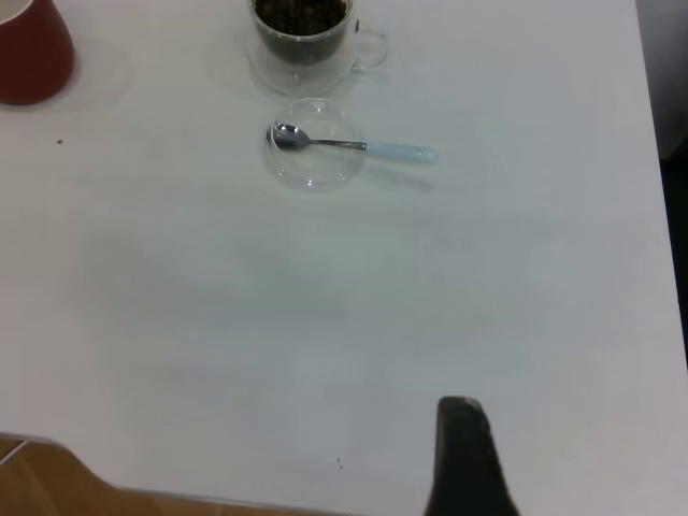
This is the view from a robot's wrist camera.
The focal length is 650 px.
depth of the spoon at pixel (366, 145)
566 mm.
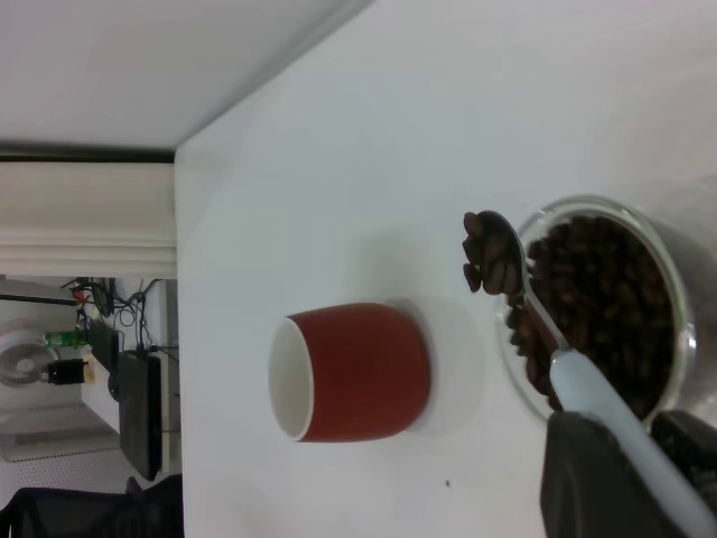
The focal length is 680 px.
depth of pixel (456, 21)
412 mm.
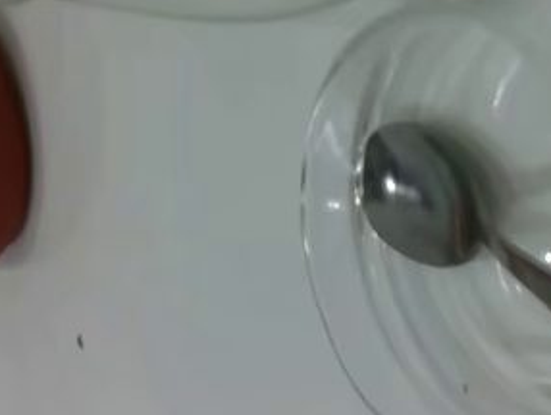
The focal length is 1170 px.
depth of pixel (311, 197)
249 mm.
